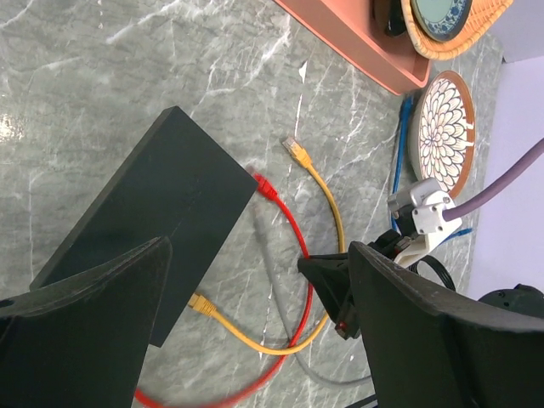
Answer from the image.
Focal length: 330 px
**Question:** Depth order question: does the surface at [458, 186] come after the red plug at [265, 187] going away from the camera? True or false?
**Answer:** True.

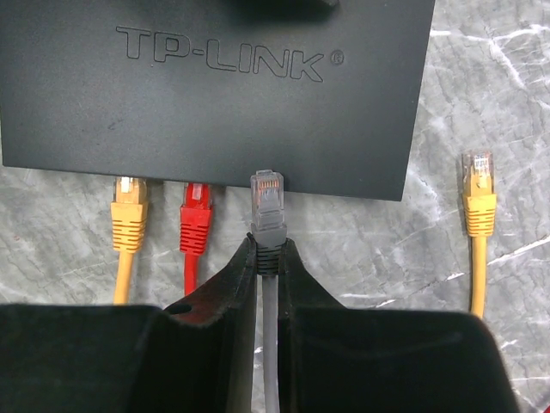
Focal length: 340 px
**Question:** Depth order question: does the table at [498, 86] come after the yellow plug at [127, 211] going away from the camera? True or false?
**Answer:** True.

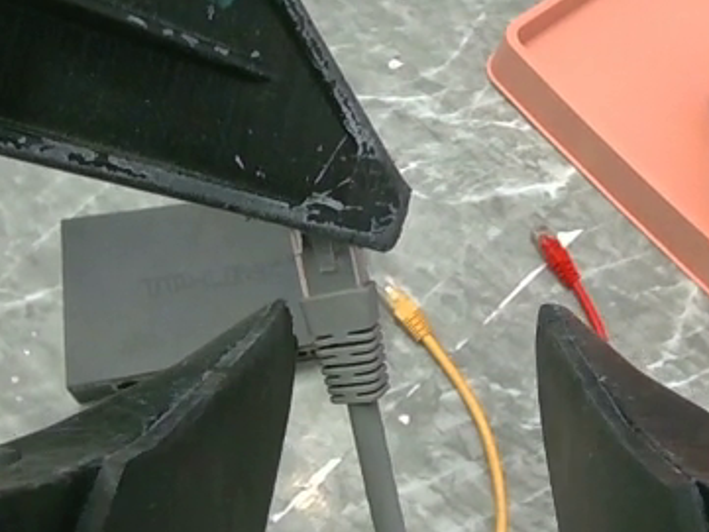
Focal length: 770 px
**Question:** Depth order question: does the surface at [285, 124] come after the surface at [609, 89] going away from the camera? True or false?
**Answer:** False.

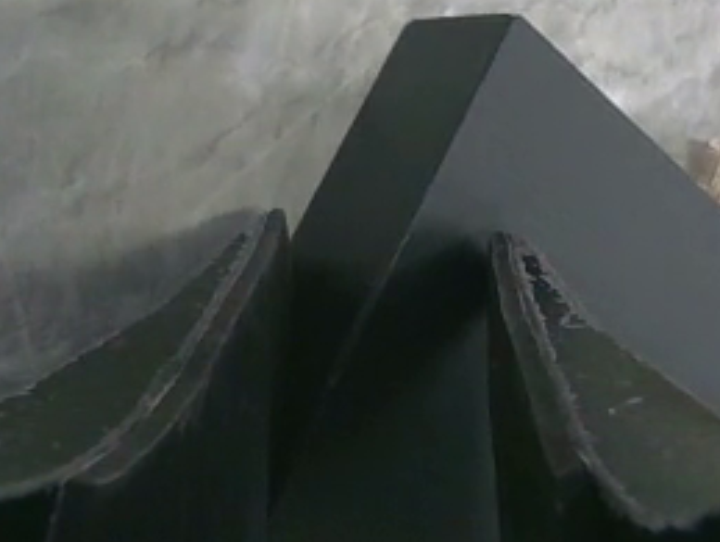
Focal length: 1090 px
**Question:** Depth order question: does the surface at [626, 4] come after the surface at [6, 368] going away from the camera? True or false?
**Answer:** True.

